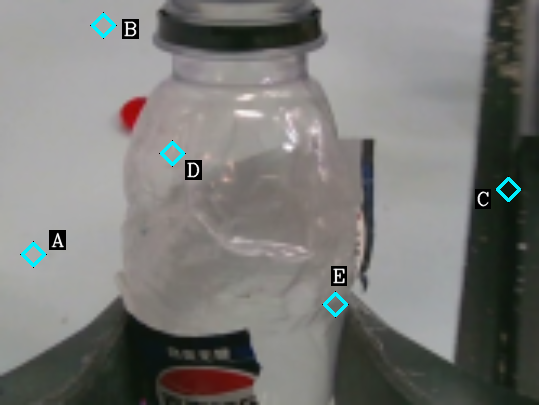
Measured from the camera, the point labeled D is 93 millimeters away.
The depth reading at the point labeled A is 368 millimeters.
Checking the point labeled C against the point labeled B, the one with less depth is the point labeled C.
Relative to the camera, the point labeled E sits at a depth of 108 millimeters.
